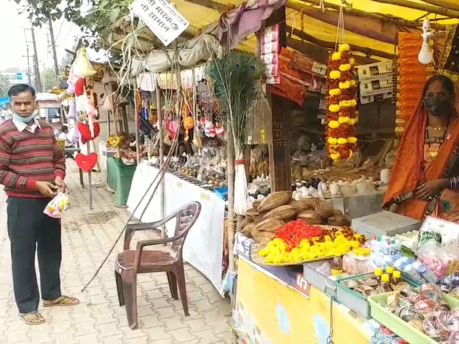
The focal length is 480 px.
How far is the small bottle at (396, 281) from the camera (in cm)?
193.4
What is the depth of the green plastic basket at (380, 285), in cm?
195.2
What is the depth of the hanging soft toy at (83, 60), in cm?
618.4
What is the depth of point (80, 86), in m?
7.363
